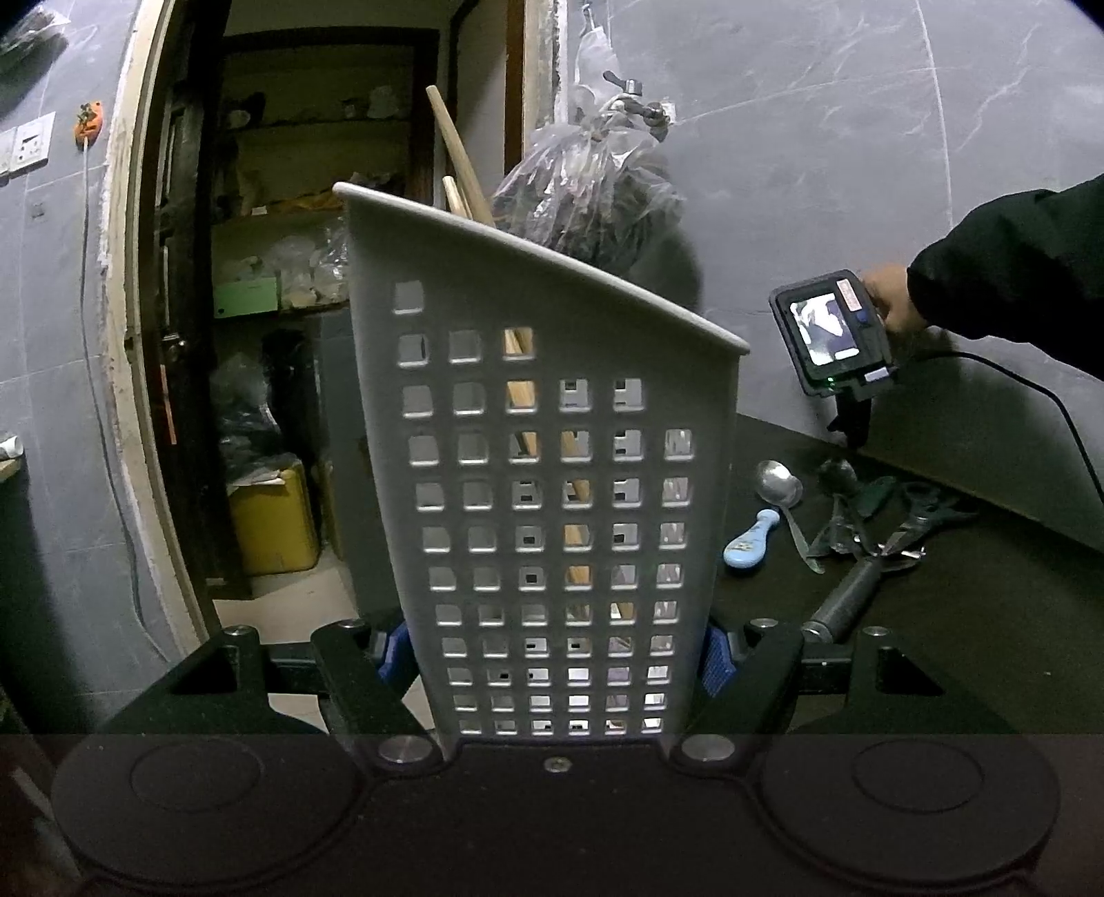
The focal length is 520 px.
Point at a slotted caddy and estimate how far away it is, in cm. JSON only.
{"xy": [553, 484], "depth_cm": 9.2}
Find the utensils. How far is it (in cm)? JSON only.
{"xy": [842, 525], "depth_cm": 32.0}
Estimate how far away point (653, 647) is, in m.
0.106
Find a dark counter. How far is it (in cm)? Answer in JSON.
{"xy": [967, 622], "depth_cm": 21.6}
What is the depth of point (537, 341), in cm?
8.4
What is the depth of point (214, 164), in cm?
134.2
